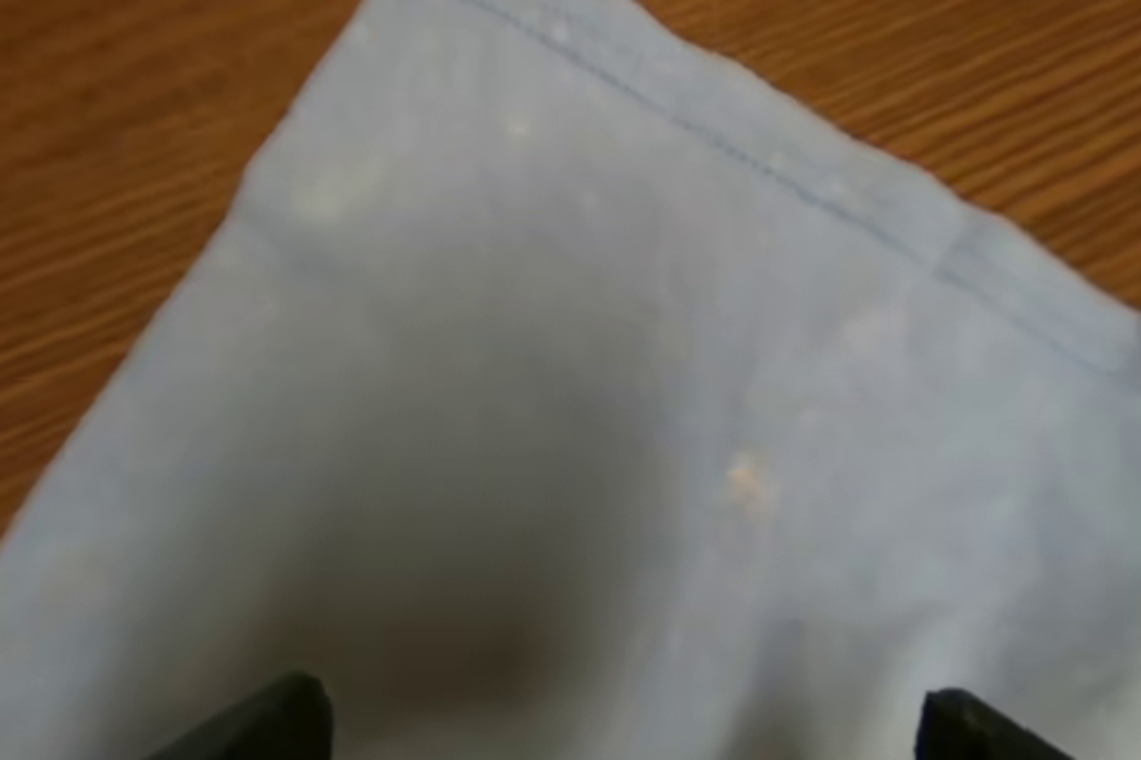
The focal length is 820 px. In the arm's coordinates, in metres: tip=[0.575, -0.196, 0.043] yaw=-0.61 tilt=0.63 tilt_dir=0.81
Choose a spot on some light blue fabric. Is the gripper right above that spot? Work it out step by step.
Light blue fabric: at (621, 438)
Going straight down, the gripper lands at: (593, 671)
Gap right in the picture ≈ 0.005 m
Gap up in the picture ≈ 0.040 m
Picture right, in the arm's axes = (cos(yaw), sin(yaw)) = (cos(-0.61), sin(-0.61)) = (0.820, -0.573)
Picture up, in the arm's axes = (-sin(yaw), cos(yaw)) = (0.573, 0.820)
Move = gap right × picture right + gap up × picture up = 0.005 × (0.820, -0.573) + 0.040 × (0.573, 0.820) = (0.027, 0.030) m
Goal = tip + move = (0.575, -0.196) + (0.027, 0.030) = (0.602, -0.166) m
Length of the move = √(0.027² + 0.030²) = 0.040 m
Lined up (within 0.02 m)? 0.040 ≥ 0.02, so no
